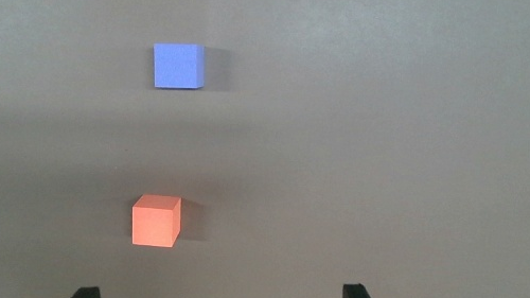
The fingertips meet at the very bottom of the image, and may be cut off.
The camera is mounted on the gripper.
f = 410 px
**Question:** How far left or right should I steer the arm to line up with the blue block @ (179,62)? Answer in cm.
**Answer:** Left: 8 centimetres.

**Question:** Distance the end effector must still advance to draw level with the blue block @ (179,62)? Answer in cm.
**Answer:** 41 centimetres.

